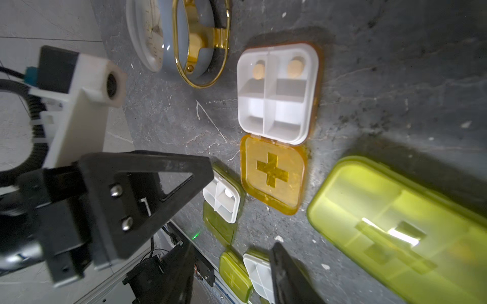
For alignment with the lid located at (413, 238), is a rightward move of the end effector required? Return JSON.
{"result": true}
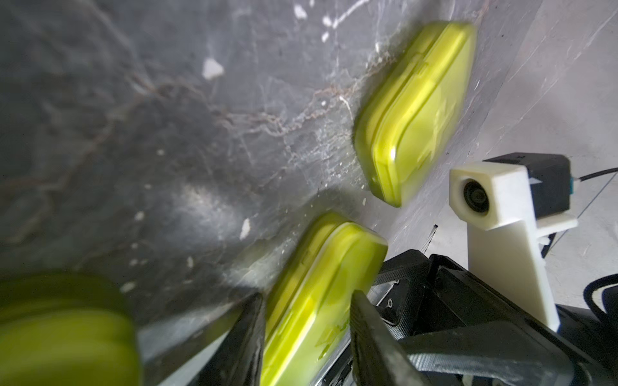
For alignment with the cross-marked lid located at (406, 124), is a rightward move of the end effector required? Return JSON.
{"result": true}
